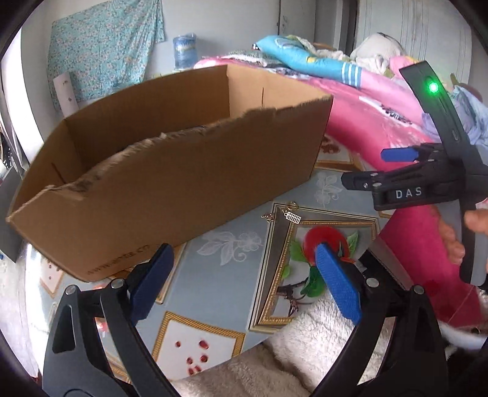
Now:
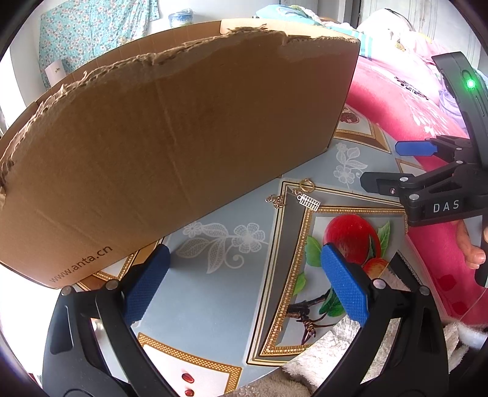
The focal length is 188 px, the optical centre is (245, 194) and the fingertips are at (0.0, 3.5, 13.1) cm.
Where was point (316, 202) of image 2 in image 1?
[298, 217]
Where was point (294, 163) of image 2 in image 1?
[283, 190]
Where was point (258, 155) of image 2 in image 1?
[256, 185]
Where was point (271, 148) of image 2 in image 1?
[265, 180]
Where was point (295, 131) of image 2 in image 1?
[282, 168]
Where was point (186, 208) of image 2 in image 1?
[204, 221]
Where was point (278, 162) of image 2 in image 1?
[271, 189]
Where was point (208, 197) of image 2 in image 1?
[222, 213]
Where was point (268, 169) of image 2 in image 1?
[263, 194]
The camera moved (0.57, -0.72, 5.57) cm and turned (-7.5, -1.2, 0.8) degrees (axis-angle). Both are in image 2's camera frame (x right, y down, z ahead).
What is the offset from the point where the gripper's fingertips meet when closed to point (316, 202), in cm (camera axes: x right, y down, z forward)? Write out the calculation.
In image 1: (298, 217)
Lens distortion: too large to triangulate
Depth by eye ≈ 13.6 cm
Right of the camera ≈ 5.4 cm
Down from the camera ≈ 0.6 cm
Offset = (right, down, depth) − fingertips = (5.4, 0.6, 13.6) − (0.0, 3.5, 13.1) = (5.4, -2.9, 0.5) cm
Would the fingertips close on that exact spot? no
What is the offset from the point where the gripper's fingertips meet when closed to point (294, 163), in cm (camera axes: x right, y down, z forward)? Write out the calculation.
In image 1: (283, 190)
Lens distortion: small
Without the rotation = (283, 190) rotated by (7.5, 1.2, -0.8) degrees = (287, 165)
Disparity in x = 287 − 294 = -7 px, too small to triangulate
Depth by eye ≈ 15.1 cm
Right of the camera ≈ 4.1 cm
Down from the camera ≈ -2.6 cm
Offset = (right, down, depth) − fingertips = (4.1, -2.6, 15.1) − (0.0, 3.5, 13.1) = (4.1, -6.1, 2.0) cm
Would the fingertips close on that exact spot? no
